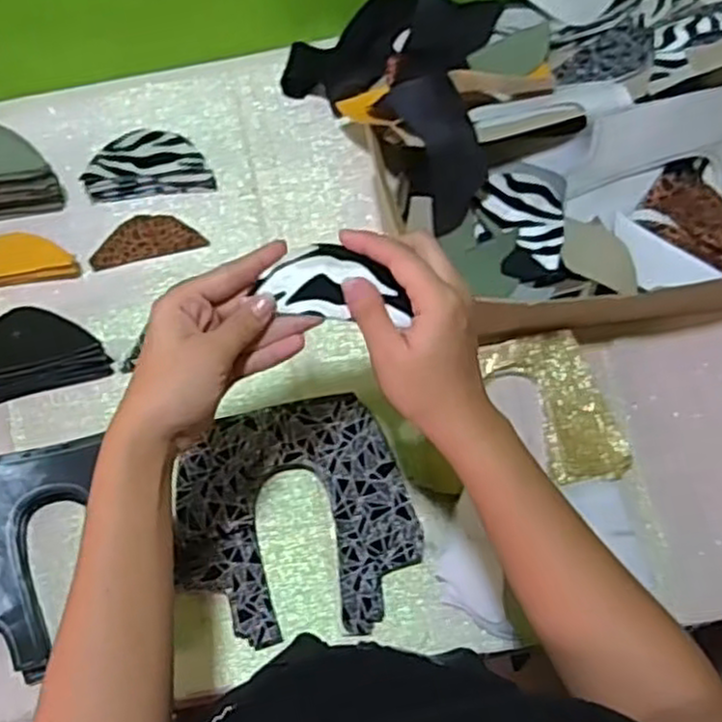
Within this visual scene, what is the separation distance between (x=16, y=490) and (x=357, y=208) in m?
0.404

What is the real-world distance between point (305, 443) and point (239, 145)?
319mm

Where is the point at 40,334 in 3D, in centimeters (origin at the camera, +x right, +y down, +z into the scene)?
(-28.3, -2.2, 62.1)

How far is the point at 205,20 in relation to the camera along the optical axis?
73.5cm

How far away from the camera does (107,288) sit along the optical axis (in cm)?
66.6

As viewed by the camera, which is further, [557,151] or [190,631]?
[557,151]

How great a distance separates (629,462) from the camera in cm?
63.2

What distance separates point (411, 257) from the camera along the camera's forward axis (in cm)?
42.9

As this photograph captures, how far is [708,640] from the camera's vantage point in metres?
1.398

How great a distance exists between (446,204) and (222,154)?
23.4 centimetres

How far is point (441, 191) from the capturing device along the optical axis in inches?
25.63

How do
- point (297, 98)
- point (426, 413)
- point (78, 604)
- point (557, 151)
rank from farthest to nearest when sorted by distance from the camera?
point (297, 98) > point (557, 151) > point (426, 413) > point (78, 604)

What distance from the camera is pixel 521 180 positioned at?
0.678 m

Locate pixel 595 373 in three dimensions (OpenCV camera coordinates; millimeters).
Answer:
(202, 17, 681)

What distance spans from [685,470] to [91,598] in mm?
516

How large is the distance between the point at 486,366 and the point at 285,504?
0.211m

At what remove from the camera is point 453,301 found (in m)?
0.417

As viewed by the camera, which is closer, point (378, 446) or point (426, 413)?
point (426, 413)

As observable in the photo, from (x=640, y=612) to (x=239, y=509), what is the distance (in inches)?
12.18

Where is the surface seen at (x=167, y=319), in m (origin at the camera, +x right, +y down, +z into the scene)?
(-0.109, -0.021, 0.404)

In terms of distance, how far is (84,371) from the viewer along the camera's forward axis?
62.7 cm

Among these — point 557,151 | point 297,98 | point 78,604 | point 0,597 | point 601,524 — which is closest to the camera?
point 78,604

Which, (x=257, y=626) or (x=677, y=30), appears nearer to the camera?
(x=257, y=626)
